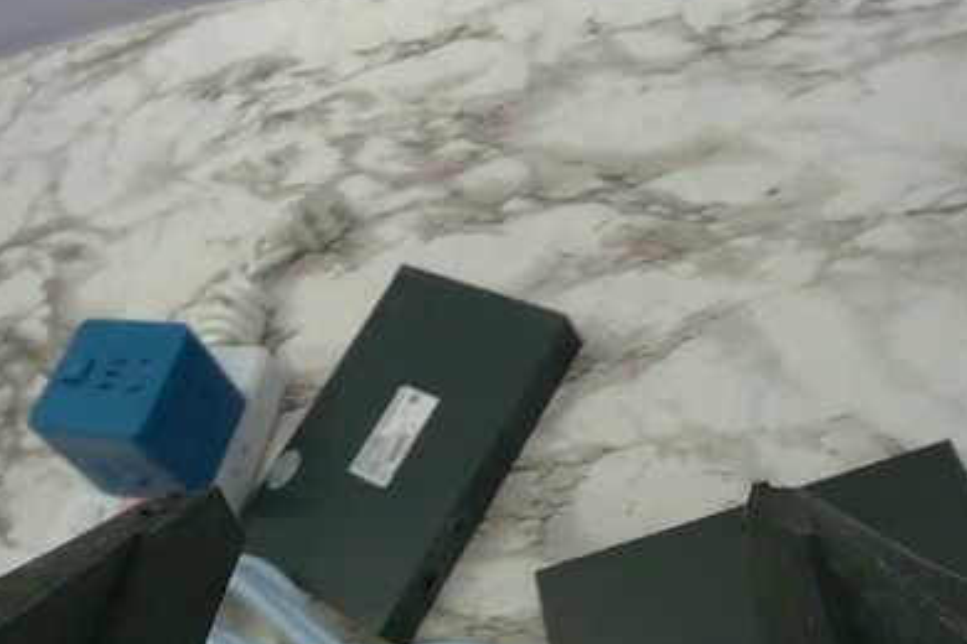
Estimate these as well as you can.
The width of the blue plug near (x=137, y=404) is 7.9 centimetres.
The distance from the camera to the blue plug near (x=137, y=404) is 39.8 centimetres.
